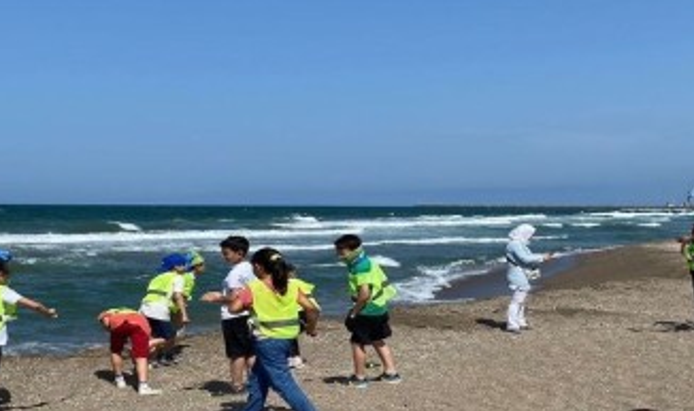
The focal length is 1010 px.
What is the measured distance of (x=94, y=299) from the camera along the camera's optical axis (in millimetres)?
23491

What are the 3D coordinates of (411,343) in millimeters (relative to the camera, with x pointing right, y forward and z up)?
(960, 14945, -2061)

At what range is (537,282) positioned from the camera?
29.4 metres

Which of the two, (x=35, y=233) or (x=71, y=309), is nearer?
(x=71, y=309)

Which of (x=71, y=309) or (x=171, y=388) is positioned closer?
(x=171, y=388)

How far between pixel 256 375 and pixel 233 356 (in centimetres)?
230

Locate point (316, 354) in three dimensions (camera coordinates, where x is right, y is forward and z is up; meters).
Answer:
(-0.44, 14.28, -2.12)

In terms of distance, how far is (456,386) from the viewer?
37.1ft

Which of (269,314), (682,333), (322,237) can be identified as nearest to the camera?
(269,314)

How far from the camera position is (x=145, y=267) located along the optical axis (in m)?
34.4

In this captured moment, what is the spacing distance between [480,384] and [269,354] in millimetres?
3398

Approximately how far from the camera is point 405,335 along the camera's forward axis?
1611cm

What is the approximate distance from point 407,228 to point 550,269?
1663 inches

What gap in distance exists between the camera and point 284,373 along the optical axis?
8879mm

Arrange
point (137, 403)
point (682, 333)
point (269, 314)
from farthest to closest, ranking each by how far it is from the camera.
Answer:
point (682, 333)
point (137, 403)
point (269, 314)

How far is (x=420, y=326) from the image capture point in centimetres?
1755

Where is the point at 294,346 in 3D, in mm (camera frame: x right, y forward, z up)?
(-545, 10466, -1468)

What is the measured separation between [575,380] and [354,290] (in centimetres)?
273

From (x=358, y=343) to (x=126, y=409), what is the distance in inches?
106

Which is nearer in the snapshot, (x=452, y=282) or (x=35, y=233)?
(x=452, y=282)

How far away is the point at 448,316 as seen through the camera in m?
19.2

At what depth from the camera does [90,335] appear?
18.0 meters

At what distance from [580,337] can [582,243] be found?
38.7m
